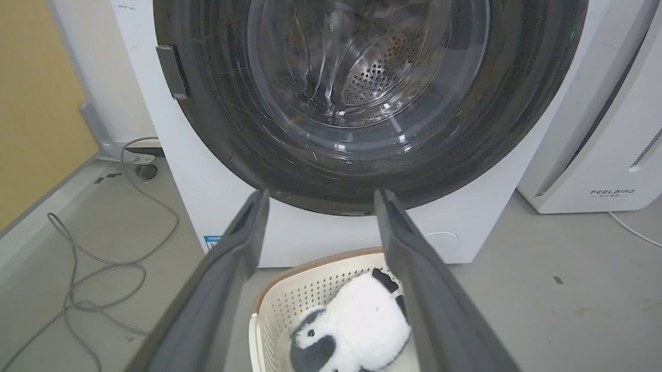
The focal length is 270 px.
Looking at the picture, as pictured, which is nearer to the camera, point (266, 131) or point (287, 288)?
point (266, 131)

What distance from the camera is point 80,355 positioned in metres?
0.484

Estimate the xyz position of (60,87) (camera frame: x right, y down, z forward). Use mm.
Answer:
(-810, -293, 746)

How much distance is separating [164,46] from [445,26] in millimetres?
353

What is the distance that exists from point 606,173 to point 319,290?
2.663 feet

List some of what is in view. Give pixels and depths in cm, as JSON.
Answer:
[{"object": "small dark grey fitting", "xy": [172, 70], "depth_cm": 30.5}, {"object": "white appliance", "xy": [609, 156], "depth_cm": 65.0}]

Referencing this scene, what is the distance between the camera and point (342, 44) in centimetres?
37.0

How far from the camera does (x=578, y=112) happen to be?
644mm

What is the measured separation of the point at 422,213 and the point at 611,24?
1.944 ft

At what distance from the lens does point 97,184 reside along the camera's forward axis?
90.3cm

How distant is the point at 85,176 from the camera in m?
0.882

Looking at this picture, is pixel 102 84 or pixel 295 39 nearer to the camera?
pixel 295 39

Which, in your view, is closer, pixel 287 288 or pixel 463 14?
pixel 463 14

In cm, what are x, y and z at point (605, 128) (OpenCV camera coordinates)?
(63.8, -13.4, 59.8)

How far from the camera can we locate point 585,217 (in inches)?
31.51

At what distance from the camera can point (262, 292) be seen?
1.408ft

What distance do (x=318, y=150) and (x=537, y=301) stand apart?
0.599 meters

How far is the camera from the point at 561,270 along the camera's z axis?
0.654 metres
